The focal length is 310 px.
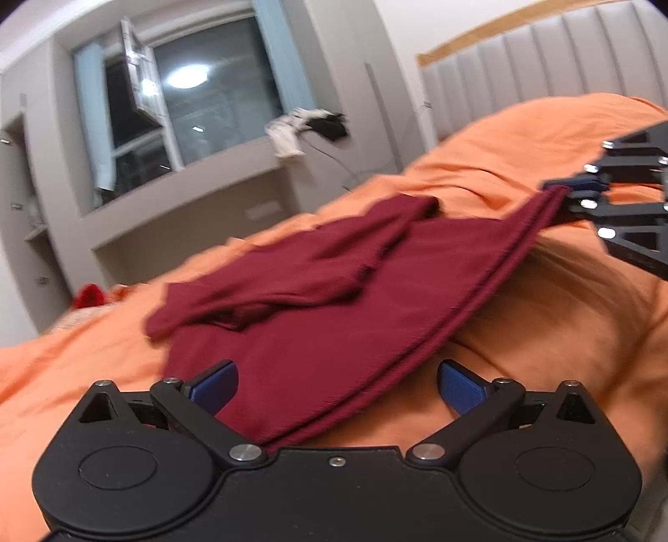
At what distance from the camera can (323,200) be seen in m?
1.925

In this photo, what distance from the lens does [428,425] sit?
0.441 ft

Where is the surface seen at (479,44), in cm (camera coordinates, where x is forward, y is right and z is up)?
(97.2, 61.9, 108.8)

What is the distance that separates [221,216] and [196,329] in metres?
2.157

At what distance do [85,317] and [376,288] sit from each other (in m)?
0.998

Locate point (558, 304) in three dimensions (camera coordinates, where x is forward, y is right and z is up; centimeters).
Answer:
(16.4, 13.9, -1.0)

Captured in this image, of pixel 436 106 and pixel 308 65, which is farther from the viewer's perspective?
pixel 308 65

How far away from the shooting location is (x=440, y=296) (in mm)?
202

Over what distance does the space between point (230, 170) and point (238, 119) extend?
3.401ft

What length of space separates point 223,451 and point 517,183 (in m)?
0.600

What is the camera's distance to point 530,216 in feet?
0.547

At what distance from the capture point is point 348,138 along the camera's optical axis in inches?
73.62

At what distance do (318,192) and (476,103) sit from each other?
1.096 meters

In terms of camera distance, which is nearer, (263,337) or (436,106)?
(263,337)

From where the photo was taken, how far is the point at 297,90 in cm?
206.1

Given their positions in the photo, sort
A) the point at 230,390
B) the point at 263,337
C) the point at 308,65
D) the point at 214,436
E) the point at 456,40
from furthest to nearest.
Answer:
1. the point at 308,65
2. the point at 456,40
3. the point at 263,337
4. the point at 230,390
5. the point at 214,436

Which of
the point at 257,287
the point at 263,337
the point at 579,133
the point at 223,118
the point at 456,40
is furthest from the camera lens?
the point at 223,118

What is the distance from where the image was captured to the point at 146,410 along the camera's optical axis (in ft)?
0.271

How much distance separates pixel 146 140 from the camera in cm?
198.6

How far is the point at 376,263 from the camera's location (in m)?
0.302

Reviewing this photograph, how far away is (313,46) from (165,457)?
242.4 centimetres

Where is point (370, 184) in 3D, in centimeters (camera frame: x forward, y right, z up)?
(76.2, 7.5, 26.1)
